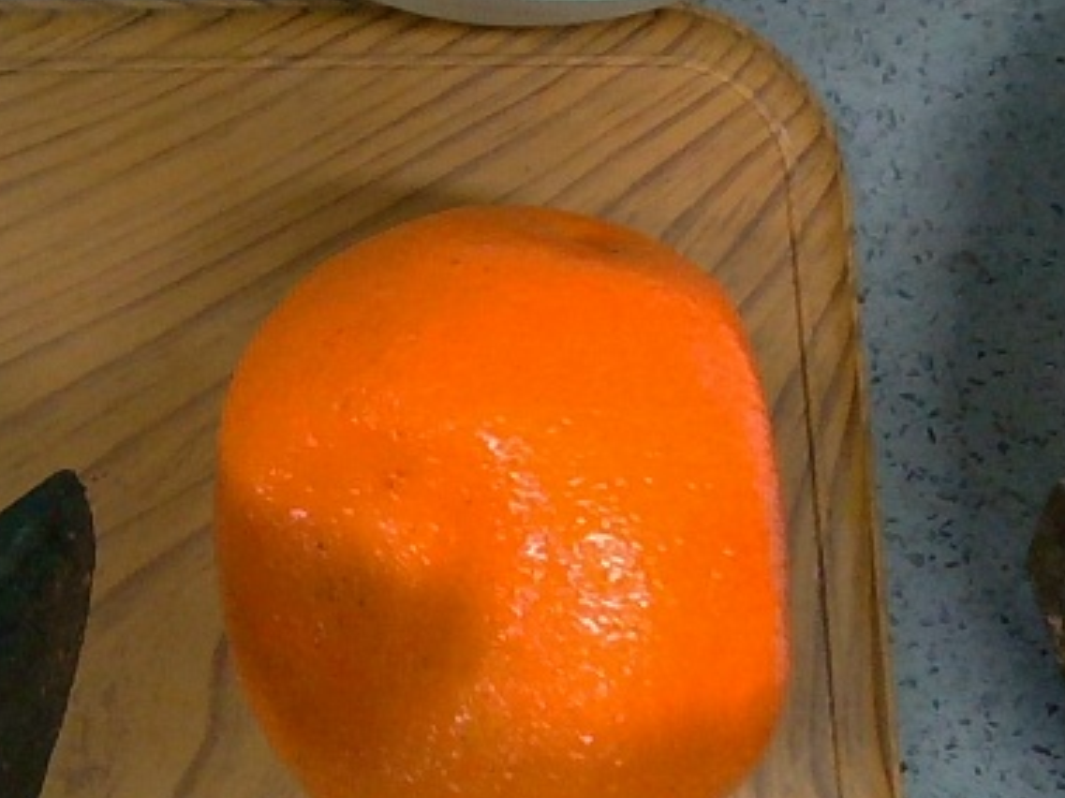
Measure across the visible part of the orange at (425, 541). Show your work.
Actual size: about 5.5 cm
Edges: (217, 547), (781, 532)
Apparent size = sqrt((781 - 217)^2 + (547 - 532)^2) = 564 px
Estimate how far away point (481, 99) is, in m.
0.172
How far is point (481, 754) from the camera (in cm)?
9.7
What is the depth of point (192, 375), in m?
0.161
